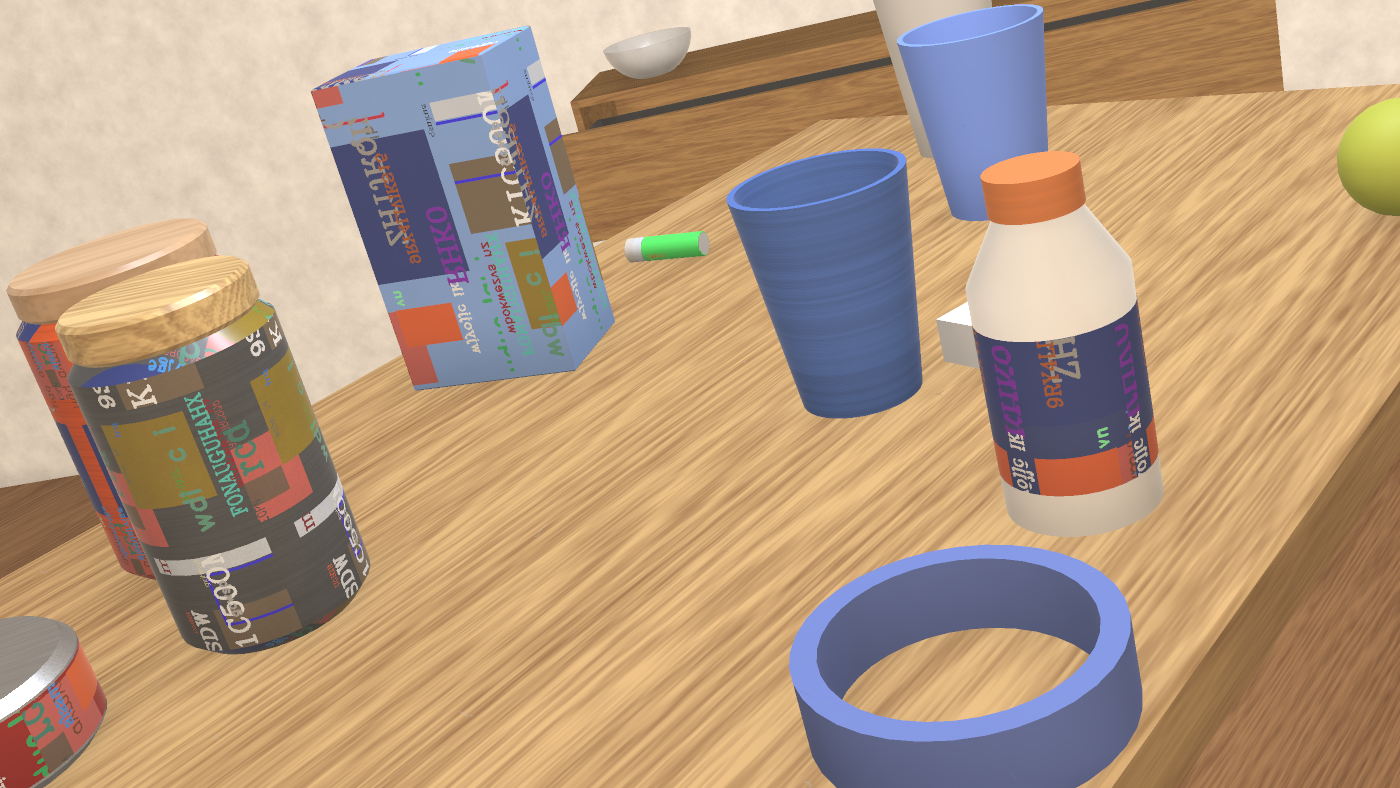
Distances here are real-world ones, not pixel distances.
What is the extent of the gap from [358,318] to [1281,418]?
281.1 centimetres

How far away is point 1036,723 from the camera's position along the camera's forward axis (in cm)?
35.2

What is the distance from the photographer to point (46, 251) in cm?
320.0

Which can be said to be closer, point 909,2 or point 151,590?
point 151,590

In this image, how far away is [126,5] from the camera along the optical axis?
9.639 feet

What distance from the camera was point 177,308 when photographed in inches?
19.17

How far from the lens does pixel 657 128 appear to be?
1.765 metres

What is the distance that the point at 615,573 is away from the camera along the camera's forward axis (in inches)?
20.56

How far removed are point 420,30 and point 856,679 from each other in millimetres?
2634

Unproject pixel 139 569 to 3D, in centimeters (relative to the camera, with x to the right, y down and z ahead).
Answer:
(-23.2, 7.3, 60.7)

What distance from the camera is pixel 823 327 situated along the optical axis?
574 millimetres

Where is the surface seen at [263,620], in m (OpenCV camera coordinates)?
(-0.156, 0.081, 0.524)

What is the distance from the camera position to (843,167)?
1.999 feet

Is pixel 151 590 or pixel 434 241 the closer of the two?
pixel 151 590

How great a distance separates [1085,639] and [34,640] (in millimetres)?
352

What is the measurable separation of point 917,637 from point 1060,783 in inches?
3.29

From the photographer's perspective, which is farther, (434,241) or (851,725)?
(434,241)
